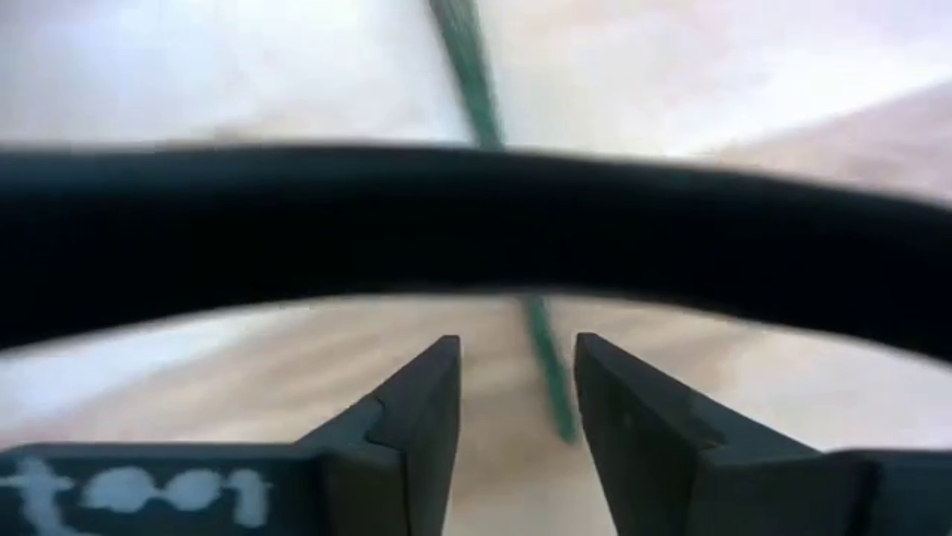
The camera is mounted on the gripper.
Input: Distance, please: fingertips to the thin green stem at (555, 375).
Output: 1.5 cm.
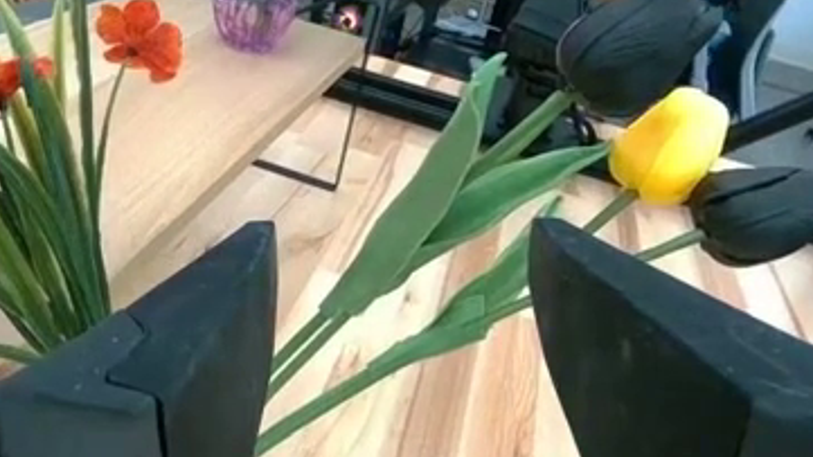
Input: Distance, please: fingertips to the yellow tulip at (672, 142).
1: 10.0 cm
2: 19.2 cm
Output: 2
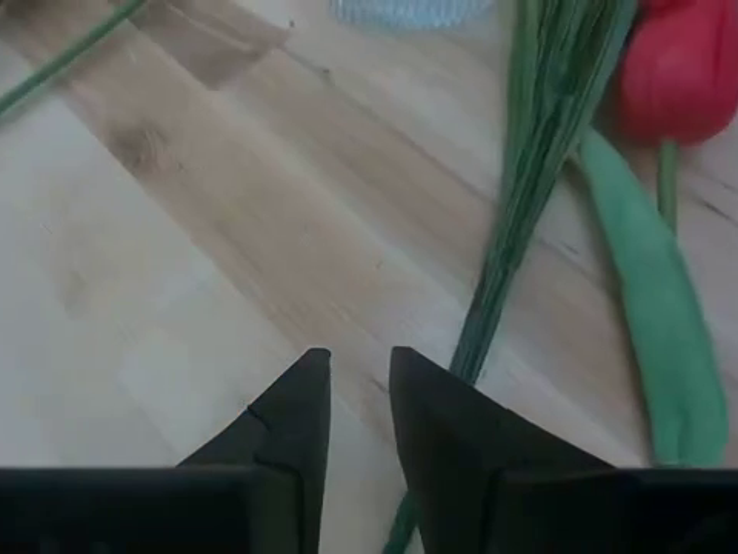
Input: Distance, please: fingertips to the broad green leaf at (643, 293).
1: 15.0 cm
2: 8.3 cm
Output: 2
